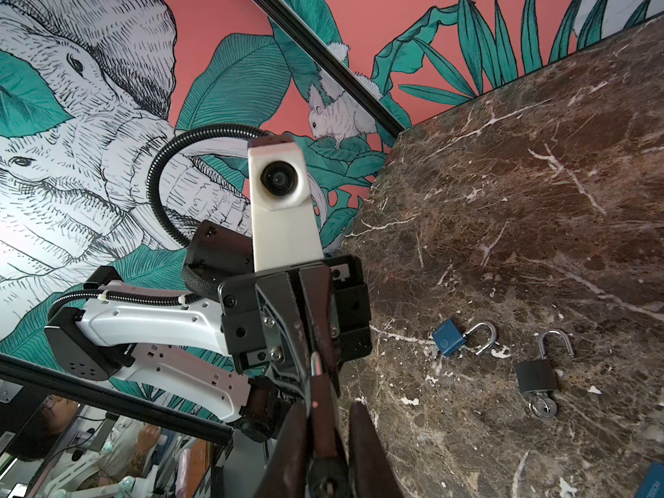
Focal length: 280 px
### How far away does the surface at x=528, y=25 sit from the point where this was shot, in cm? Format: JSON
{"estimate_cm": 50.2}

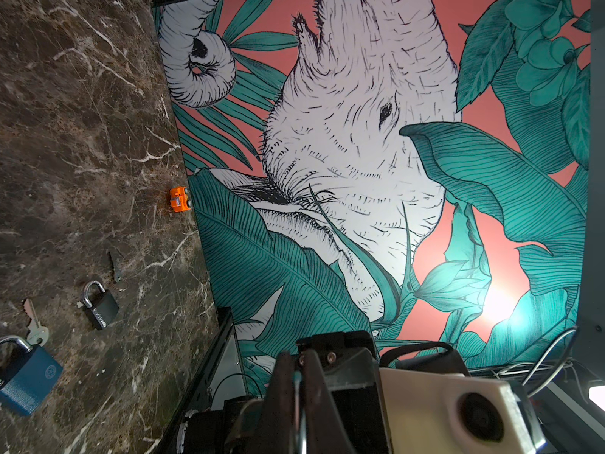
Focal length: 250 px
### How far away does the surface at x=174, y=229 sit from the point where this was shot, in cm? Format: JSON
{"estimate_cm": 47.8}

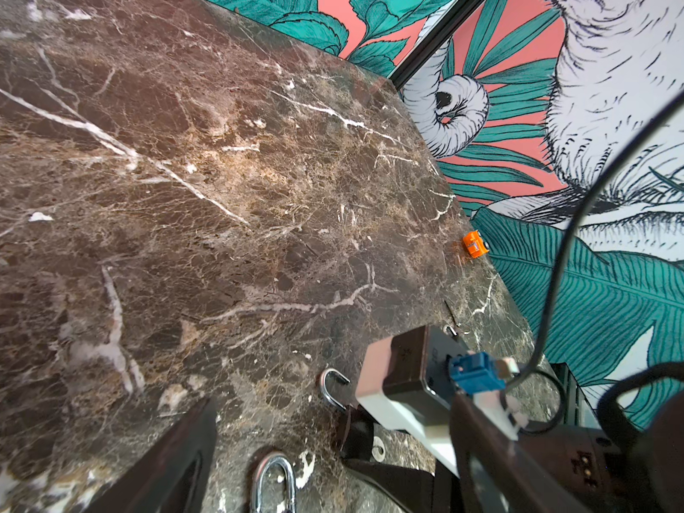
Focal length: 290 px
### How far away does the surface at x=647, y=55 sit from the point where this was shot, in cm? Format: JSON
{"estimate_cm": 48.3}

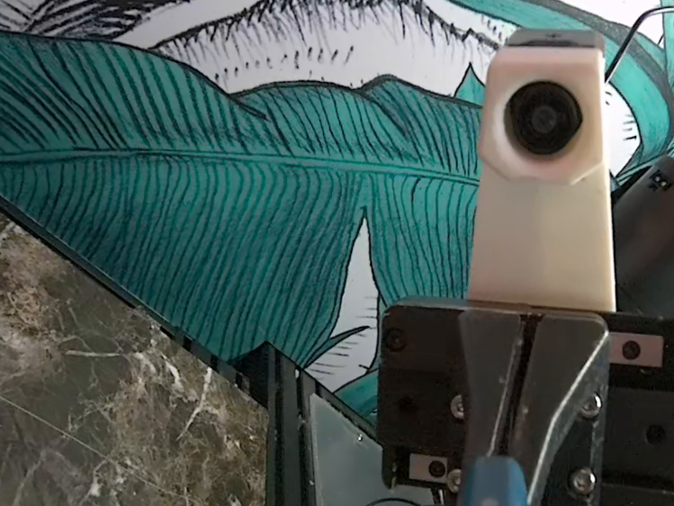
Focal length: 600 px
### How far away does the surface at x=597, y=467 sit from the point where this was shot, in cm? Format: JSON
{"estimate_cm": 16.2}

